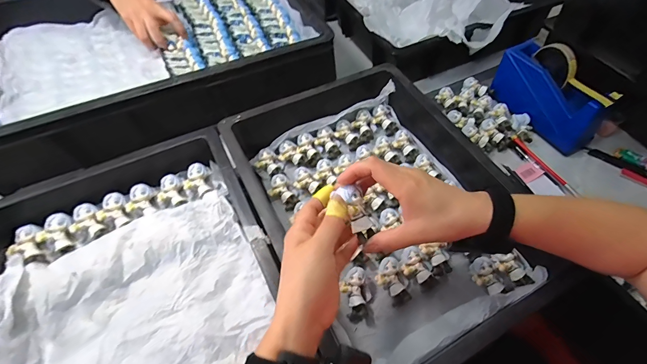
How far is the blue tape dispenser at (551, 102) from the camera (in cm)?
56.7
